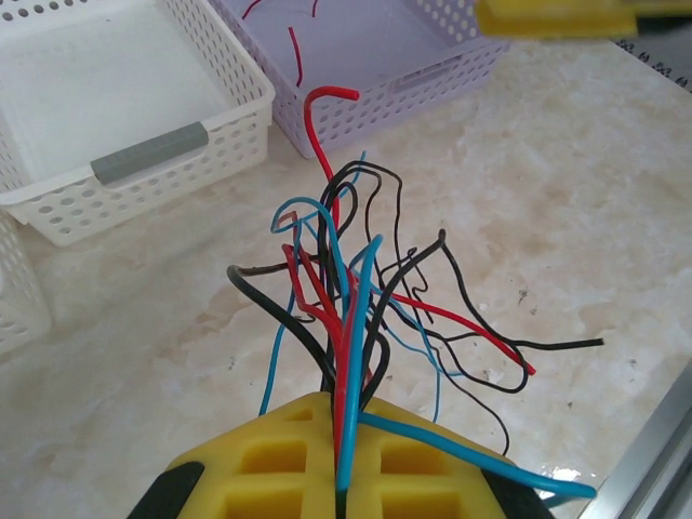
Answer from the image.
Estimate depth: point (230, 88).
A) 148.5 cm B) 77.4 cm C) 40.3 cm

C) 40.3 cm

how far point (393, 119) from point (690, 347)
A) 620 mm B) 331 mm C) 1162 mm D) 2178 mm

B) 331 mm

